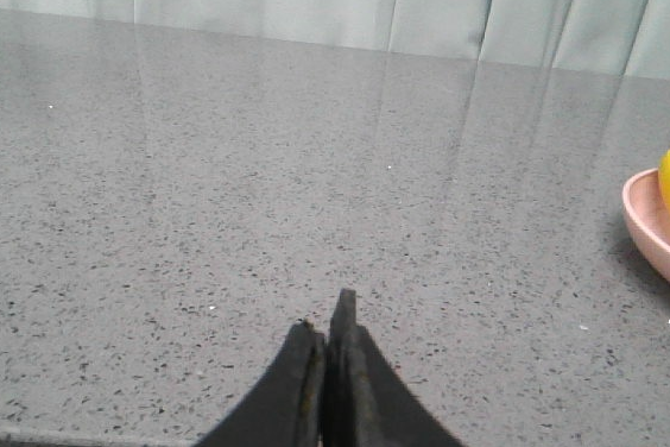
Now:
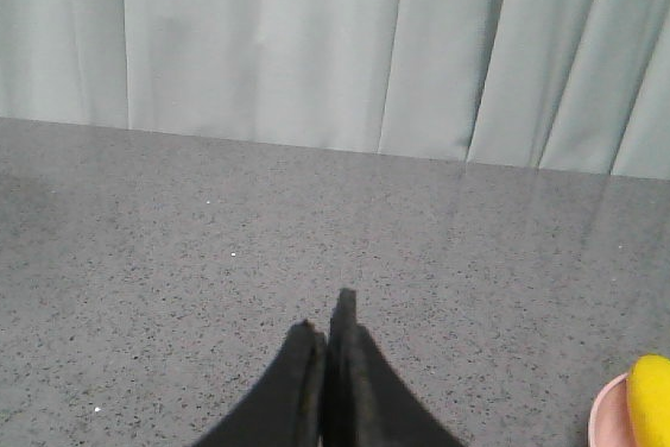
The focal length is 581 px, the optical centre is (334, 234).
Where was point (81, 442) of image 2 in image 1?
[95, 204]
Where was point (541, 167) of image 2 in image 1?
[554, 66]
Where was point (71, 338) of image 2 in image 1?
[82, 140]
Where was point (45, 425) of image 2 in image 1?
[57, 190]
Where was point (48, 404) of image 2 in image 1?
[59, 178]
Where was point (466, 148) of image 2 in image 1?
[478, 45]
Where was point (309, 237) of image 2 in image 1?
[322, 95]
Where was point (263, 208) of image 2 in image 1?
[273, 76]
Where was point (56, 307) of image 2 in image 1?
[65, 122]
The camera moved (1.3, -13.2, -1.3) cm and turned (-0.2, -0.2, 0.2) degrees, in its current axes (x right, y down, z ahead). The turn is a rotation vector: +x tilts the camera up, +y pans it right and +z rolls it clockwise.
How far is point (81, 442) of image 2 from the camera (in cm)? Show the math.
Match in image 1: (95, 204)
Lens distortion: small
Without the rotation = (95, 204) rotated by (0.2, 0.2, -0.2) degrees = (97, 203)
Parallax in y = 203 - 442 = -239 px
Pixels from centre = 203 - 234 = -31 px
Depth = (focal length * move down - pixels from centre * move ahead) / parallax = (581 * (-13.2) - (-31) * (-1.3)) / (-239) = (-7669.2 - 40.3) / (-239) = -7709.5 / (-239) = 32.3 cm
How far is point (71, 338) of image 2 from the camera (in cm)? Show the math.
Match in image 1: (82, 140)
Lens distortion: small
Without the rotation = (82, 140) rotated by (0.2, 0.2, -0.2) degrees = (84, 139)
Parallax in y = 139 - 338 = -199 px
Pixels from centre = 139 - 234 = -95 px
Depth = (focal length * move down - pixels from centre * move ahead) / parallax = (581 * (-13.2) - (-95) * (-1.3)) / (-199) = (-7669.2 - 123.5) / (-199) = -7792.7 / (-199) = 39.2 cm
